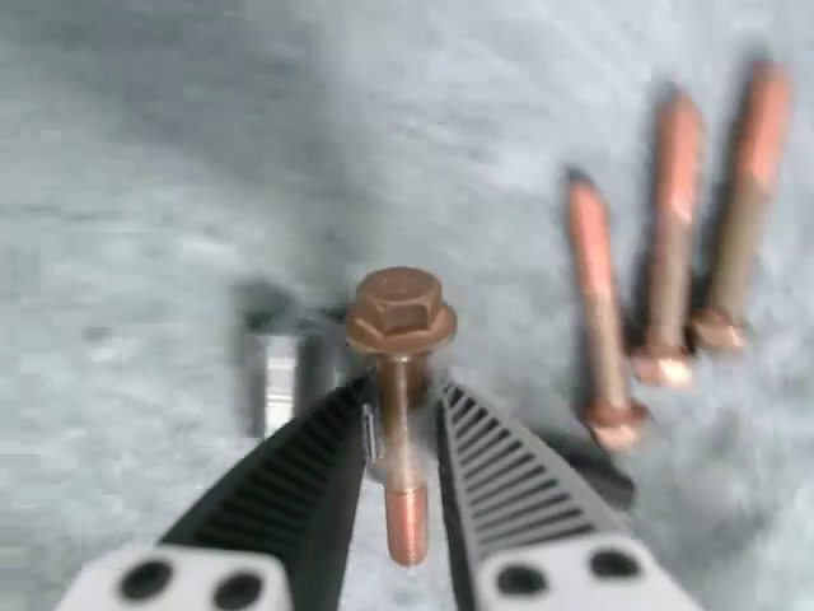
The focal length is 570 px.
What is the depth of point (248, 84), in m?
0.143
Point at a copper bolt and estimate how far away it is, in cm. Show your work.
Location: (663, 359)
Opposite edges: (661, 384), (674, 96)
Span in the image = √((674 - 661)² + (384 - 96)²) = 288 px
Real span ≈ 7.6 cm
Depth = focal length · real span / span in the image = 570 · 7.6 / 288 = 15.0 cm
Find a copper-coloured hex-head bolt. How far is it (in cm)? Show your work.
Location: (719, 330)
Opposite edges: (715, 348), (768, 62)
Span in the image = √((768 - 715)² + (348 - 62)²) = 291 px
Real span ≈ 7.5 cm
Depth = focal length · real span / span in the image = 570 · 7.5 / 291 = 14.7 cm
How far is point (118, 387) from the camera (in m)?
0.167
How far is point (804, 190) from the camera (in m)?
0.156
